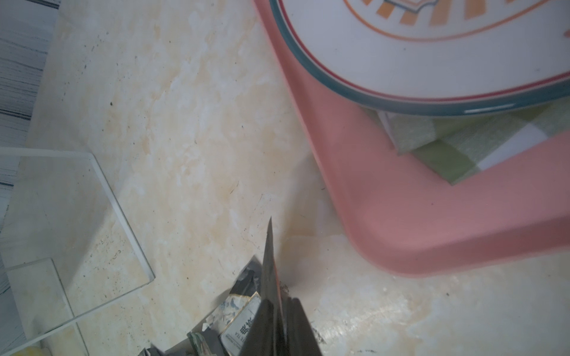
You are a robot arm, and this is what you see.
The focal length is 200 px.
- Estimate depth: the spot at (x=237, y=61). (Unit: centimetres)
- Roughly 16.2 cm.
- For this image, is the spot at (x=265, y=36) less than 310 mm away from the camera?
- yes
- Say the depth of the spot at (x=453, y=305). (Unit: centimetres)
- It's roughly 11.2 cm from the lens.
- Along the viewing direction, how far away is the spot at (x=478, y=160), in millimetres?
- The camera is 92 mm from the spot at (x=478, y=160).
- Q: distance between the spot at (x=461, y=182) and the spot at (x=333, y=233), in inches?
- My estimate is 2.9 in.
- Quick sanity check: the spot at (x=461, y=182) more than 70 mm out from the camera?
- yes
